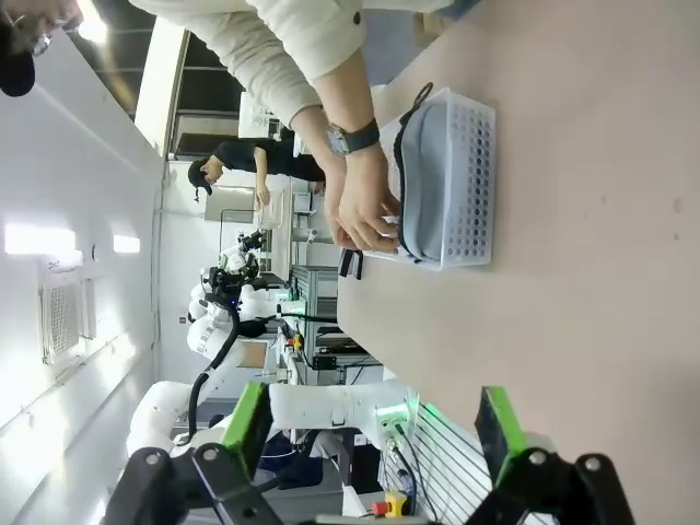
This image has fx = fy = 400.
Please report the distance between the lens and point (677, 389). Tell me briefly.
Seen from the camera, point (677, 389) lies at a depth of 205 mm.
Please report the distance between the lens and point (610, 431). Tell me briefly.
Seen from the camera, point (610, 431) lies at a depth of 261 mm.
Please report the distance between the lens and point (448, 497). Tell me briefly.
Seen from the camera, point (448, 497) lies at a depth of 734 mm.
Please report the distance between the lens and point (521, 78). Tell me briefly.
Seen from the camera, point (521, 78) lies at a depth of 383 mm.
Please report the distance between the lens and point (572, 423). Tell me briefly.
Seen from the camera, point (572, 423) lies at a depth of 307 mm.
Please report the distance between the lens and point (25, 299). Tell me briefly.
Seen from the camera, point (25, 299) lies at a depth of 1866 mm.
